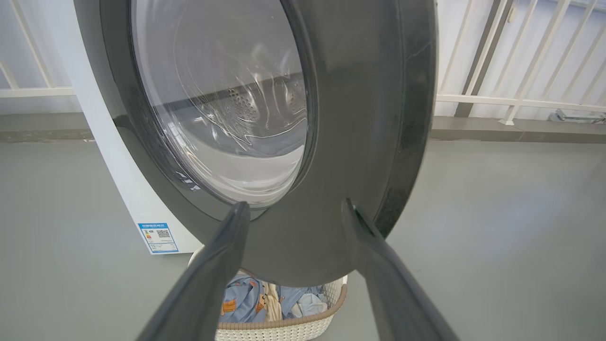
how much farther the surface at column 530, row 142 is than the surface at column 498, row 257 (m) = 0.699
camera depth of the surface at column 445, row 172 (m) = 1.030
depth of the surface at column 485, row 125 (m) = 1.384
distance camera to the surface at column 519, row 126 (m) = 1.351
the surface at column 445, row 172 / the surface at column 44, row 122 distance (m) = 2.005
